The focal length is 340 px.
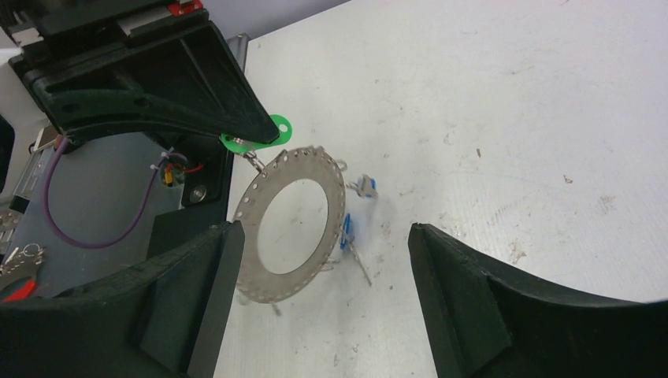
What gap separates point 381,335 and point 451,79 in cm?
33.5

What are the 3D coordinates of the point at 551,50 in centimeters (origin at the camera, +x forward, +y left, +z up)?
(42.3, -27.6, 17.3)

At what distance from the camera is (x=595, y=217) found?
32.1 cm

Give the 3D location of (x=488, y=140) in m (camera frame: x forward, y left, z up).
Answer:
(0.398, -0.184, 0.056)

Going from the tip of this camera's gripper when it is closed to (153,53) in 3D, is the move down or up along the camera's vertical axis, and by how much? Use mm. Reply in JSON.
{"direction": "up", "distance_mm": 93}

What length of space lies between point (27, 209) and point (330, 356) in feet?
2.402

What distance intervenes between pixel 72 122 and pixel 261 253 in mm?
287

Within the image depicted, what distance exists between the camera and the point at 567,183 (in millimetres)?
344

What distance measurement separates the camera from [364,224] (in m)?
0.406

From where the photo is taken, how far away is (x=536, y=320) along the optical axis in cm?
6.0

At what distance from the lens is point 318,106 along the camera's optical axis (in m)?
0.530

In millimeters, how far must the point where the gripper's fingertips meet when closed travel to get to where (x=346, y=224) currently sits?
263

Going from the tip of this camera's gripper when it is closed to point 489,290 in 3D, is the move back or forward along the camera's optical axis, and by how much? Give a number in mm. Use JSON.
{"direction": "back", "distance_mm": 71}

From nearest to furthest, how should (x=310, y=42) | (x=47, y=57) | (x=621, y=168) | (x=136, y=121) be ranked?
(x=47, y=57), (x=136, y=121), (x=621, y=168), (x=310, y=42)

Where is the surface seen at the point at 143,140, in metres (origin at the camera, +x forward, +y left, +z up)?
(0.661, 0.365, 0.093)

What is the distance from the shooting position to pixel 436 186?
39.5cm

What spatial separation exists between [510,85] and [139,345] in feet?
1.531

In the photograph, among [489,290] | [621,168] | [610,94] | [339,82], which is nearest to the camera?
[489,290]

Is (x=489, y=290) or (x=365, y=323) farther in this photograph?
(x=365, y=323)

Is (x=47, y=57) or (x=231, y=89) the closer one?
(x=47, y=57)

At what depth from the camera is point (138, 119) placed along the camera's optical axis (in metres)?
0.202

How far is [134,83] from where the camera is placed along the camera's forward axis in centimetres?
18.1

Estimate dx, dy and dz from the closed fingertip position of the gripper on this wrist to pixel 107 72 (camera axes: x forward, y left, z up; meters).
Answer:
(0.025, 0.113, 0.078)

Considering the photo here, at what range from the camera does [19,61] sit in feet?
0.509

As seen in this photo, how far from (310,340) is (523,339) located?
0.334 m

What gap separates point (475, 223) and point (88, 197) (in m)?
0.675
